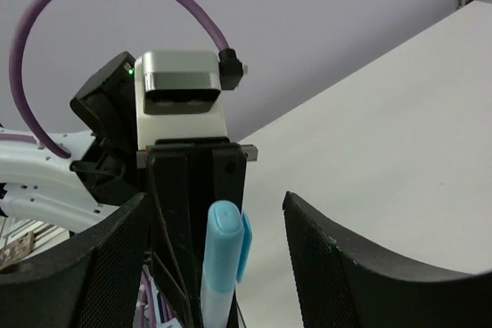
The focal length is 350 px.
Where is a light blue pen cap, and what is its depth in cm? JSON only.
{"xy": [225, 228], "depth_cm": 14.5}
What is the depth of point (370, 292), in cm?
6.5
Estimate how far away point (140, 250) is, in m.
0.129
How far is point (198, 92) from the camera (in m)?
0.191
